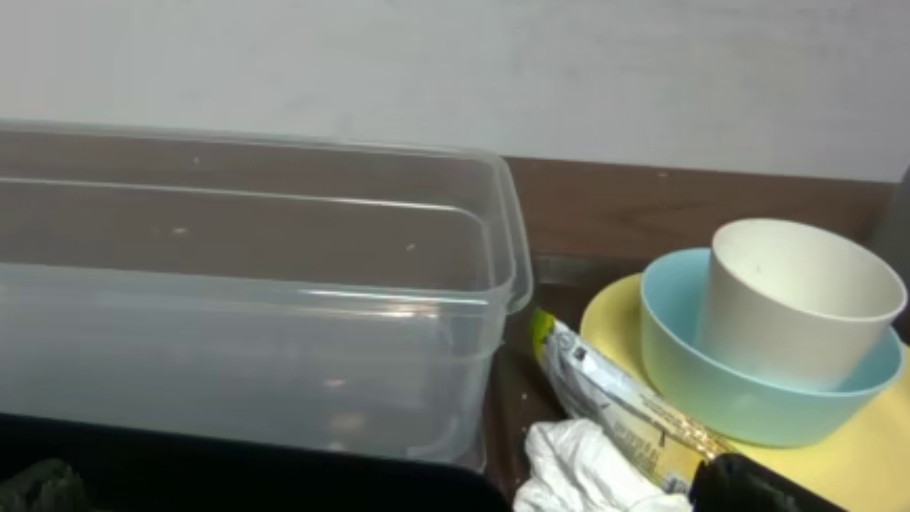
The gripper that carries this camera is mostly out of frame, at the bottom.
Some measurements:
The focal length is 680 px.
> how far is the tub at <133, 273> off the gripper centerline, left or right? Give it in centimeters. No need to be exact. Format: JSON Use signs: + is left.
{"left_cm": 9}
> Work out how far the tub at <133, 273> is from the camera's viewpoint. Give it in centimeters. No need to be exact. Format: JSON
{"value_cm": 24}
